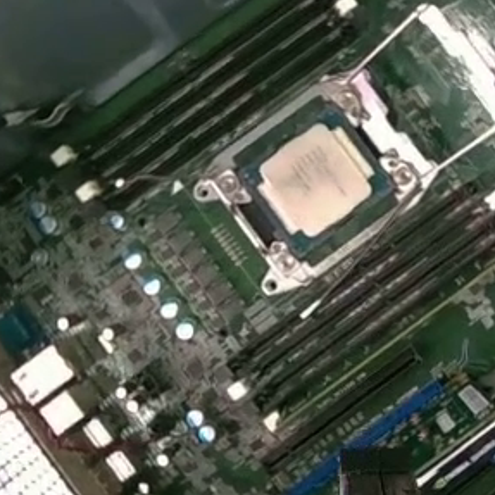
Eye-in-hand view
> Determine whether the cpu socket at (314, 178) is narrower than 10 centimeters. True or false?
True
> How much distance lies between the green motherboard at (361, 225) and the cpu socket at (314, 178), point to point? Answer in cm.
3.2 centimeters
